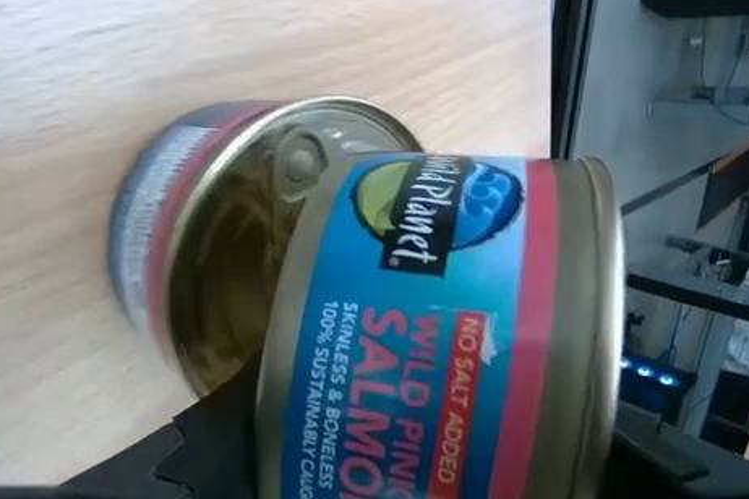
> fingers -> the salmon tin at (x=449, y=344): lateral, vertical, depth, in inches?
0.1 in right / 0.9 in up / 1.2 in back
